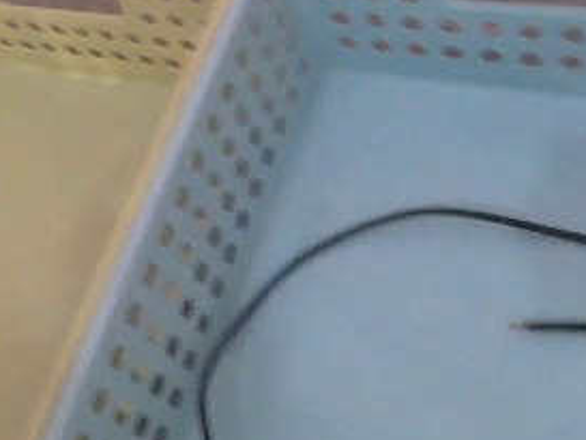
The spot at pixel column 3, row 275 and the spot at pixel column 200, row 245: which one is nearer to the camera?
Options: the spot at pixel column 3, row 275 | the spot at pixel column 200, row 245
Answer: the spot at pixel column 200, row 245
How much distance separates the camera from the spot at pixel column 576, row 147?
Options: 34 cm | 60 cm
Answer: 34 cm
How far is the spot at pixel column 222, row 355 from the spot at pixel column 576, row 147?
Options: 5 cm | 16 cm | 9 cm
Answer: 16 cm
how far away is the spot at pixel column 222, row 355 from the camera in this shot
Options: 8 cm | 4 cm | 33 cm | 16 cm
Answer: 33 cm
Checking: how far is the spot at pixel column 436, row 1 from my camera right now?
Options: 32 cm | 17 cm | 62 cm | 9 cm
Answer: 32 cm
What distance separates the spot at pixel column 187, row 284 from the camera?
Options: 61 cm | 246 cm | 30 cm | 122 cm
Answer: 30 cm
Not the pixel distance, the real one: how far is the spot at pixel column 200, row 245 from the spot at pixel column 243, row 93?
Options: 3 cm | 6 cm
Answer: 6 cm
Has the spot at pixel column 243, row 93 got more than 50 cm of space between it and the camera?
Options: No | Yes
Answer: No
